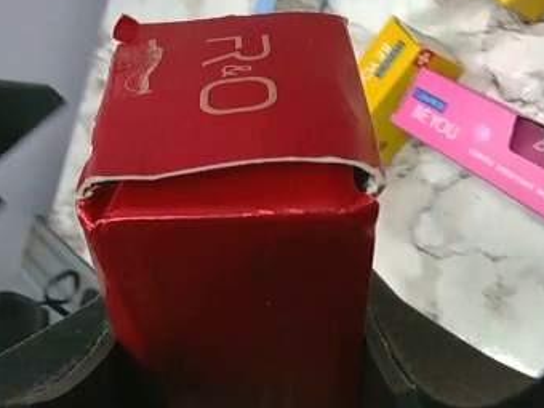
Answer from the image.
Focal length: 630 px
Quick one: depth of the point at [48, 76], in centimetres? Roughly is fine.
Approx. 73 centimetres.
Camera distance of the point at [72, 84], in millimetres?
Approx. 748 millimetres.
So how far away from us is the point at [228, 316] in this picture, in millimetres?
Approx. 79 millimetres.
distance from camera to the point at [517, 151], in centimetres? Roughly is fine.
Approx. 27 centimetres.
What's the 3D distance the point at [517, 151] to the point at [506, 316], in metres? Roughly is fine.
Approx. 0.08 metres.
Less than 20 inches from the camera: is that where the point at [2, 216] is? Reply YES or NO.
NO.
